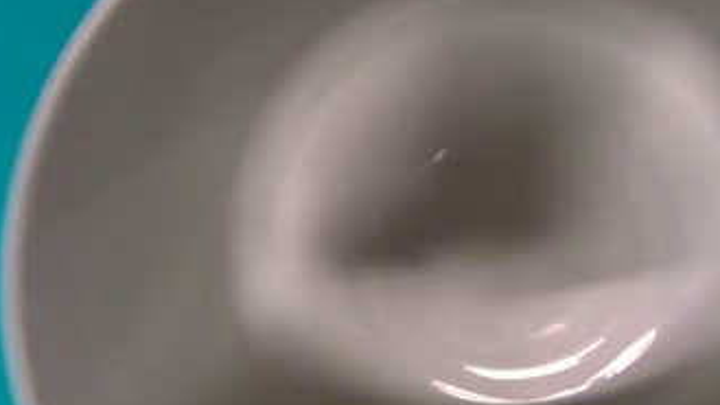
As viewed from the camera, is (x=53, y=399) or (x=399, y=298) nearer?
(x=53, y=399)

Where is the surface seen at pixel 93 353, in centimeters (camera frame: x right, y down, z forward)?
(-3.9, 2.2, 11.2)

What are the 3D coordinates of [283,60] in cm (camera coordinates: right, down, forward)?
(-1.2, -2.3, 12.1)

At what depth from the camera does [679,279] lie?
11.9cm

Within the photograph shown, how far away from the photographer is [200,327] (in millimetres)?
125

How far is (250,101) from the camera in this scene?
0.122 m

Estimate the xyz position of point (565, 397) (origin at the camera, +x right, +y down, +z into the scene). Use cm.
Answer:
(3.8, 3.7, 12.8)

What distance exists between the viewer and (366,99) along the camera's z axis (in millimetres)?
124

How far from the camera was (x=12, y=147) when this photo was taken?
0.461 ft

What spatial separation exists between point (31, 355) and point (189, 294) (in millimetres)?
26

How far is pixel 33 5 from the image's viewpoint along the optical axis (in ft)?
0.438

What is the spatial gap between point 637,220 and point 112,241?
85mm

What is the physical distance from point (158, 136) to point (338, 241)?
3.5 cm

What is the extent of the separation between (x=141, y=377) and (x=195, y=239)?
2.3 centimetres

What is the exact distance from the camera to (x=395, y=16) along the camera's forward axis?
11.9 cm

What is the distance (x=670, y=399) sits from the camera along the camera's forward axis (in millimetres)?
122

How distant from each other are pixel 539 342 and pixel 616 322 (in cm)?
1.4

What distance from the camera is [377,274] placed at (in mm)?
130

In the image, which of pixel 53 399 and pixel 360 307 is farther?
pixel 360 307
